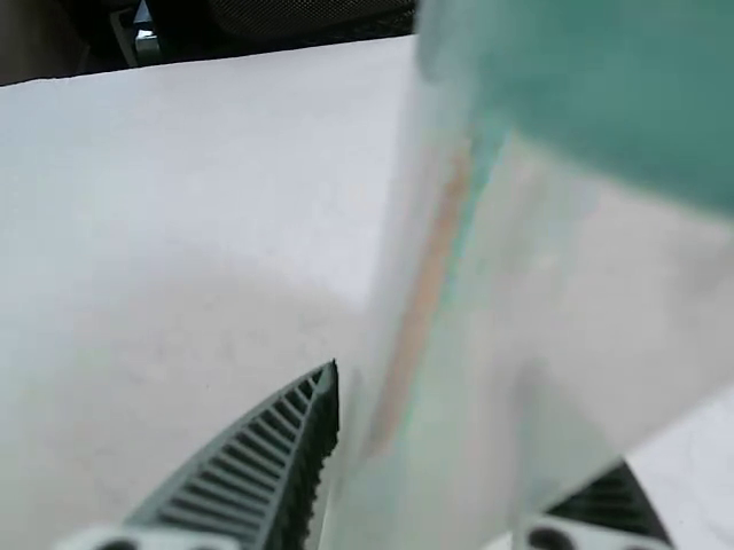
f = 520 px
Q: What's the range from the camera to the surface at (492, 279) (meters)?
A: I'd estimate 0.219 m.
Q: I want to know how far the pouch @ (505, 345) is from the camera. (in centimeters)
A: About 20.3 cm.
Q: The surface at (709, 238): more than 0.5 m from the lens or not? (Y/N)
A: N
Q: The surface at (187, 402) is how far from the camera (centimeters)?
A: 20.0 cm, roughly.
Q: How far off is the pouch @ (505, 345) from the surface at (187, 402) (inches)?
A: That's roughly 4.9 in.
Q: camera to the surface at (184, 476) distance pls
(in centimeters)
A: That's 8.6 cm.
